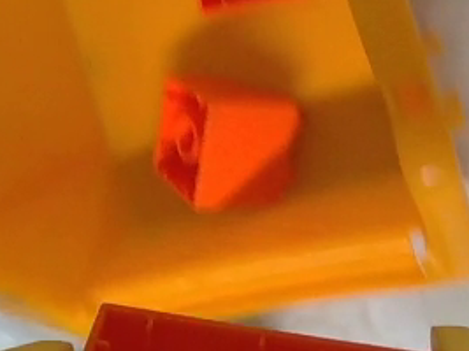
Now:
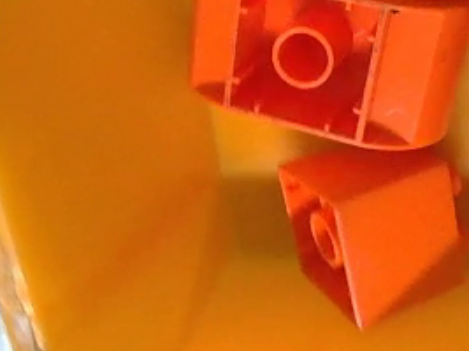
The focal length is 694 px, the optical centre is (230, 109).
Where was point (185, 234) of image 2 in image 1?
[83, 191]
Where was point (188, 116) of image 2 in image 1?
[77, 100]
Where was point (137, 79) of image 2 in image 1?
[28, 60]
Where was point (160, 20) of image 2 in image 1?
[44, 23]
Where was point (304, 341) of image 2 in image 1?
[184, 252]
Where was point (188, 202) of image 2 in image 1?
[83, 167]
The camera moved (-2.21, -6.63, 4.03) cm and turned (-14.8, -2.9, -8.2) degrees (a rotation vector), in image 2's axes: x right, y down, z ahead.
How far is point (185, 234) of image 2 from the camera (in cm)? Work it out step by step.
Match in image 1: (83, 191)
Lens distortion: small
With the camera's turn undone = (83, 191) rotated by (14.8, 2.9, 8.2) degrees = (121, -8)
Parallax in y = -8 - 234 = -242 px
Pixels from centre = -8 - 109 = -117 px
Depth = (focal length * move down - pixels from centre * move ahead) / parallax = (694 * (-6.63) - (-117) * 4.03) / (-242) = (-4601.22 - (-471.51)) / (-242) = -4129.71 / (-242) = 17.1 cm
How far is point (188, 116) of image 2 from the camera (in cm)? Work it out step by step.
Match in image 1: (77, 100)
Lens distortion: small
With the camera's turn undone = (77, 100) rotated by (14.8, 2.9, 8.2) degrees = (124, -103)
Parallax in y = -103 - 116 = -219 px
Pixels from centre = -103 - 109 = -212 px
Depth = (focal length * move down - pixels from centre * move ahead) / parallax = (694 * (-6.63) - (-212) * 4.03) / (-219) = (-4601.22 - (-854.36)) / (-219) = -3746.86 / (-219) = 17.1 cm
